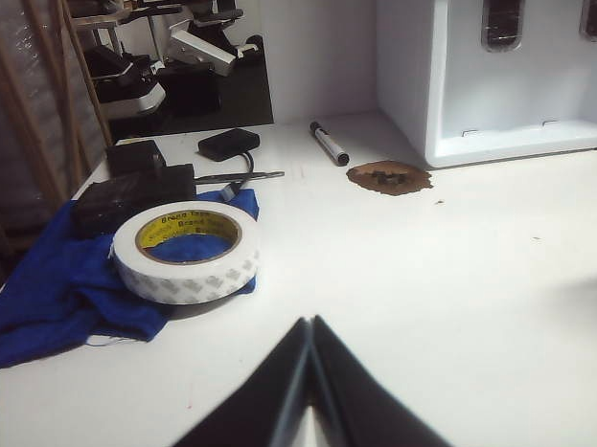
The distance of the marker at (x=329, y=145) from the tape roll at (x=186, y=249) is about 0.288 meters.
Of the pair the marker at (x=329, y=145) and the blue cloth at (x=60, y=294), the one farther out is the marker.
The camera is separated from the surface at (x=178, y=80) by 3.164 meters.
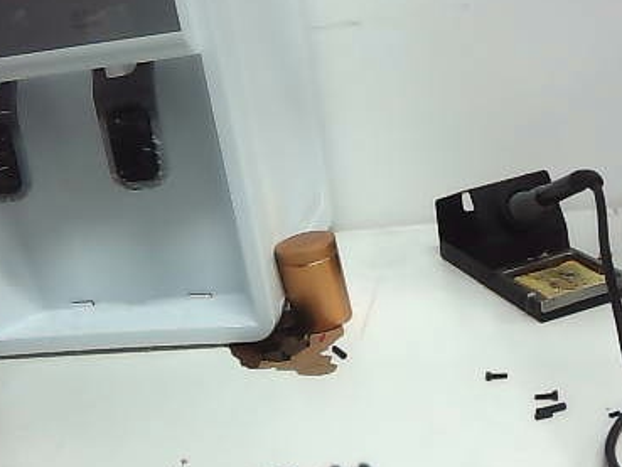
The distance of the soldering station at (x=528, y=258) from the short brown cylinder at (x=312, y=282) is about 0.171 meters.
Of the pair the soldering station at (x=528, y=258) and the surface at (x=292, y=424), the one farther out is the soldering station at (x=528, y=258).
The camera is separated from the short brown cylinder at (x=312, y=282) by 0.560 meters.
